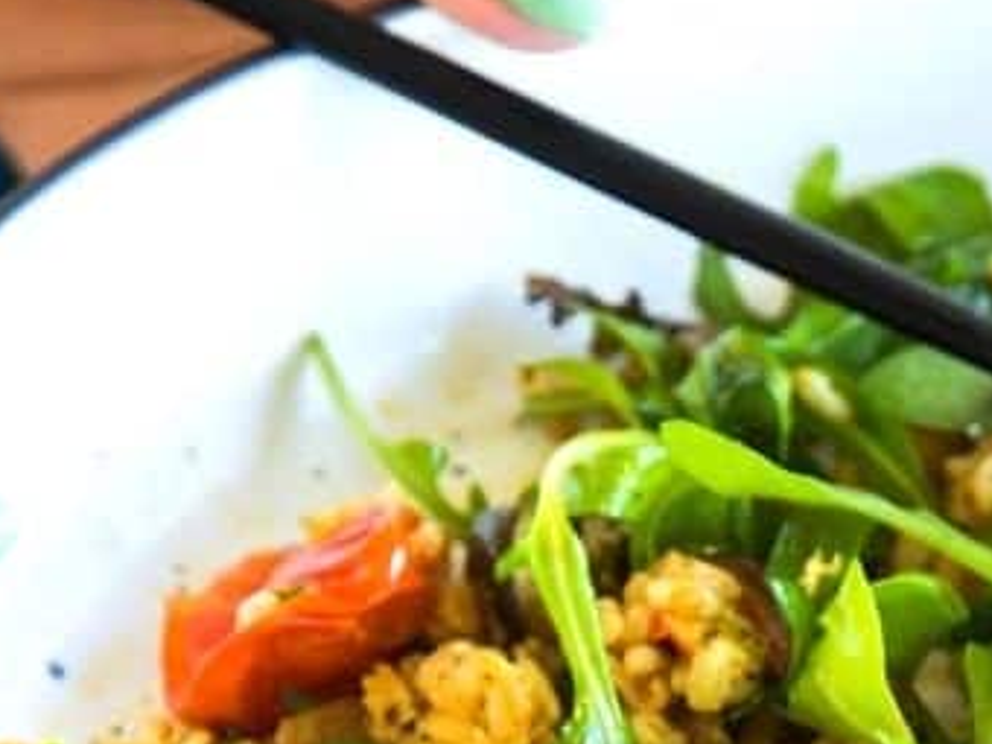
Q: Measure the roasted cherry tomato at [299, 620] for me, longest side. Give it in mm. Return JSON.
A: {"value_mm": 31}
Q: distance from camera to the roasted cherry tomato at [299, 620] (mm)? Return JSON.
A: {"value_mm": 585}
